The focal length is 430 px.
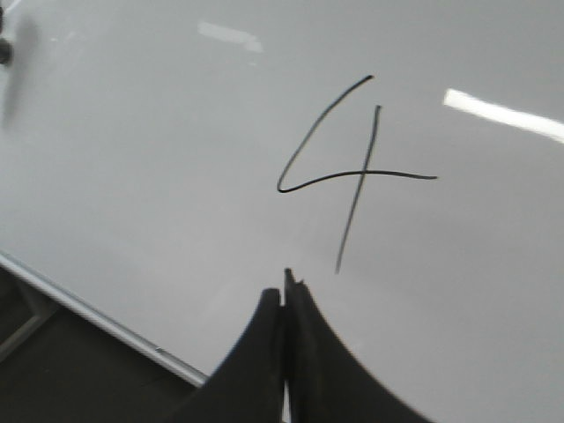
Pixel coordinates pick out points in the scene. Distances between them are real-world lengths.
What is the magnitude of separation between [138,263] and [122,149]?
12.4 centimetres

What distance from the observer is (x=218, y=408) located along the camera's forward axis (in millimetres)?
64

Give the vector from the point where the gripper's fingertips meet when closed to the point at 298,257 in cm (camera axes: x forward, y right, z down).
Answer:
(28.4, 1.5, 2.0)

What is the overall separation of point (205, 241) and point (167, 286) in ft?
0.240

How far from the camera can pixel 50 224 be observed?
1.707 feet

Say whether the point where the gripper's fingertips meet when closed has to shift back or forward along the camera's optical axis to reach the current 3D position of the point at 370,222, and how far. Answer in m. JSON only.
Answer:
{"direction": "forward", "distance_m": 0.252}

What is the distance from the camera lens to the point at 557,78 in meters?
0.300

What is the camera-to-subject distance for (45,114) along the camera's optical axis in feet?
1.639

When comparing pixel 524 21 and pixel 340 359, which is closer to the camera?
pixel 340 359

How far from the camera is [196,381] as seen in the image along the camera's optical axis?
1.518ft

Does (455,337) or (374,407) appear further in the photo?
(455,337)

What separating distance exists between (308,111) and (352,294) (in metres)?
0.165

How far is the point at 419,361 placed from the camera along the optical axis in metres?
0.368

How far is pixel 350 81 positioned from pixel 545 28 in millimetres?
138

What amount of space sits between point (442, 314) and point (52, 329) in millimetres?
1205

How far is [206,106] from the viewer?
416 millimetres

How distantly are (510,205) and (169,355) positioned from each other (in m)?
0.369

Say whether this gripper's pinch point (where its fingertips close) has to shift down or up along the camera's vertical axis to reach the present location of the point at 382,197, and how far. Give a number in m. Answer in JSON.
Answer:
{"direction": "up", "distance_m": 0.035}

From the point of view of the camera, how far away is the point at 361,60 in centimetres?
35.2

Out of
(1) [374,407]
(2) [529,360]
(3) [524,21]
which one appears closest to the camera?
(1) [374,407]

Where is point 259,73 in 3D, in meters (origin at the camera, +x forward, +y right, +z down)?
(0.390, -0.018, -0.115)

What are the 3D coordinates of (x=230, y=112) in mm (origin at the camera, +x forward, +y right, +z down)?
(407, -46, -83)

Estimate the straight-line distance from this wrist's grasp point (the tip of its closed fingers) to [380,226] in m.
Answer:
0.262

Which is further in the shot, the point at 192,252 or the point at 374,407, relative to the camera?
the point at 192,252

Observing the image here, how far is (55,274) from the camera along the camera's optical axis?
1.735 ft

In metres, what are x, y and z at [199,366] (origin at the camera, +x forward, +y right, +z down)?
(0.462, -0.084, 0.174)

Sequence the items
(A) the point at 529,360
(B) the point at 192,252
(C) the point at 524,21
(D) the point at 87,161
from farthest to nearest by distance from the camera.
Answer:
1. (D) the point at 87,161
2. (B) the point at 192,252
3. (A) the point at 529,360
4. (C) the point at 524,21
